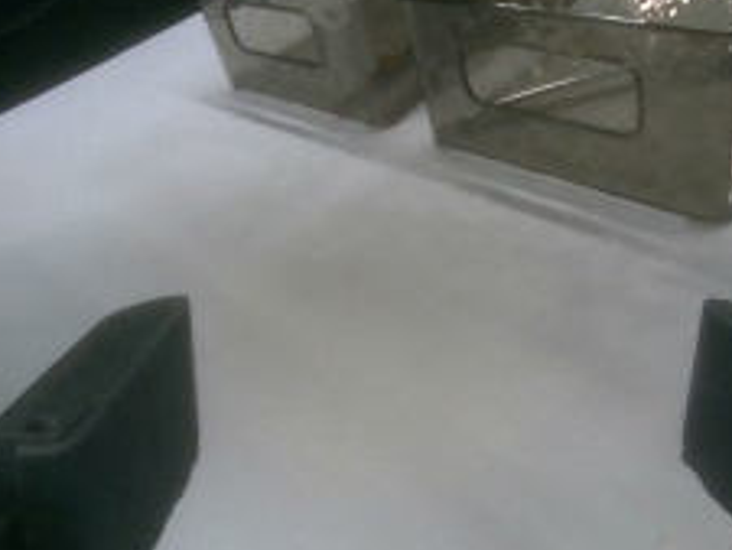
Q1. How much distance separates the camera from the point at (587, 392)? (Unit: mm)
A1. About 224 millimetres from the camera.

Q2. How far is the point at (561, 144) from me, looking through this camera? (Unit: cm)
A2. Approximately 29.4 centimetres.

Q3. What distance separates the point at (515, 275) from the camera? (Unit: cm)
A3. That's 27.2 centimetres.

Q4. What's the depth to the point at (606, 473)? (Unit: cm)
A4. About 20.1 centimetres.

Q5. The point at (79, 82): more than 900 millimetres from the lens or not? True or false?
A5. false

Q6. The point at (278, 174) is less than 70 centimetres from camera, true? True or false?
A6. true

